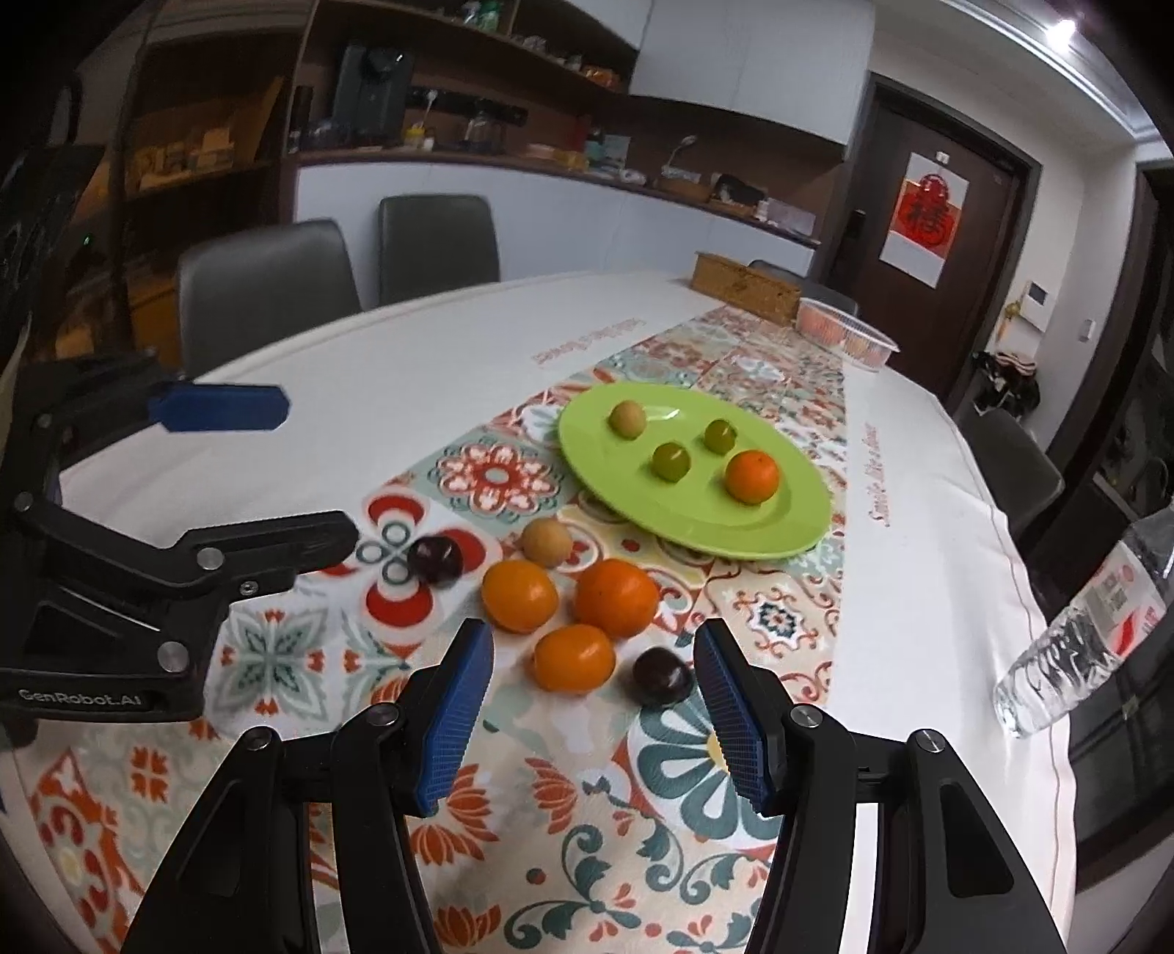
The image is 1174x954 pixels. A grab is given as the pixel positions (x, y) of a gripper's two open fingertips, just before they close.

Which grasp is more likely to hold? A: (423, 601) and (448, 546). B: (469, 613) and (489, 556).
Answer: A

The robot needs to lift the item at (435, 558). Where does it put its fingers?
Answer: [[435, 525], [441, 627]]

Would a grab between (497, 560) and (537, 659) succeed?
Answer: No

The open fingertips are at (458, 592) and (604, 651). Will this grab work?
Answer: No

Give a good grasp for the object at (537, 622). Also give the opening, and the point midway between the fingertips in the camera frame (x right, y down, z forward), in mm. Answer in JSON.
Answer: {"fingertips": [[456, 598], [579, 616]], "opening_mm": 60, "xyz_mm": [-37, 49, 210]}

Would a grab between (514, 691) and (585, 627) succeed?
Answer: Yes

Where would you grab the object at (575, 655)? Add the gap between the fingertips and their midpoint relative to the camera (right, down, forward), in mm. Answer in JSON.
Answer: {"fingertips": [[512, 706], [620, 641]], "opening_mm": 62, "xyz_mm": [-11, 74, 190]}

